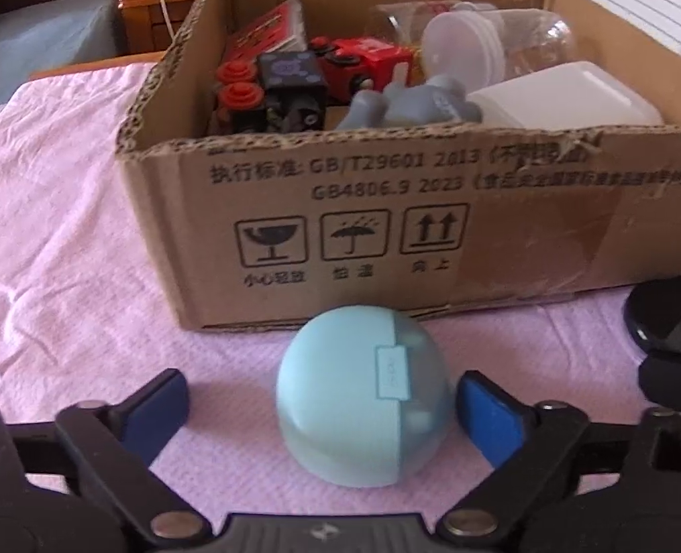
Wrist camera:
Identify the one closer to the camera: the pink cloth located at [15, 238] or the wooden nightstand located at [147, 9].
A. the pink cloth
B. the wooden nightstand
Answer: A
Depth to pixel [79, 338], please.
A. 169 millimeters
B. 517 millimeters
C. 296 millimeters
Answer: A
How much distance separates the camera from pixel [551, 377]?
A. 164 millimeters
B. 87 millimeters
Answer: A
